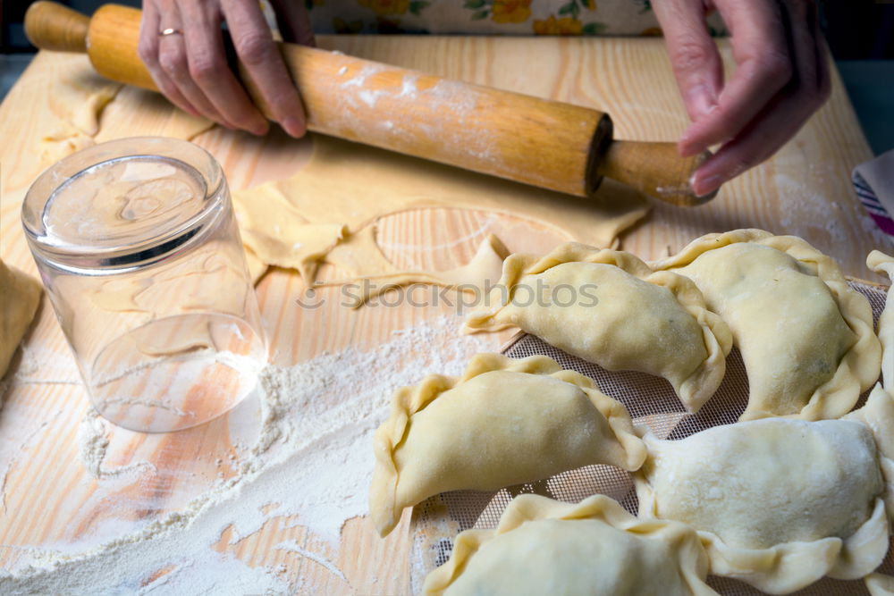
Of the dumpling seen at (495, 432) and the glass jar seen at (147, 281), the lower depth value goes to the dumpling.
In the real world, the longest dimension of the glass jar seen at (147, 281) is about 118 millimetres.
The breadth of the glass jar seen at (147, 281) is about 78 millimetres.
